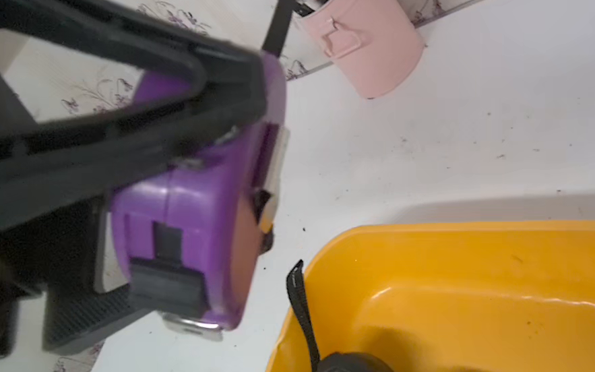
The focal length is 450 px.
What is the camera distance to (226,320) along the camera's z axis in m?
0.125

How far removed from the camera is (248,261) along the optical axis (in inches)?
5.25

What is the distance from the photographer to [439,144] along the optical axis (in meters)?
0.405

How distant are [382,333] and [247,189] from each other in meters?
0.248

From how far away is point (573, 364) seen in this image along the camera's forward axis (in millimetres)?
235

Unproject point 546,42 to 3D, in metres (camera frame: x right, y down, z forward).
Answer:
(0.214, -0.113, 0.379)

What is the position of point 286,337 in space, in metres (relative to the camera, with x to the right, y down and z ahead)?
(-0.006, 0.102, 0.318)

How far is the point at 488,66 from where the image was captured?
0.412 metres

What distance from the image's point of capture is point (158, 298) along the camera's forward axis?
12.1cm

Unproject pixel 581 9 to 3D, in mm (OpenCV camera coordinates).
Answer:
(238, -136, 371)

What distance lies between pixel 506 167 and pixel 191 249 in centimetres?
29.5

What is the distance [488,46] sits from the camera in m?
0.426

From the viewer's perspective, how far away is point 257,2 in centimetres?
63.8

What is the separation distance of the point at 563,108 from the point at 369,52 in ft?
0.654

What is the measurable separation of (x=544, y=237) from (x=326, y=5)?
0.292m

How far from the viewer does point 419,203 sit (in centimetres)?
38.3
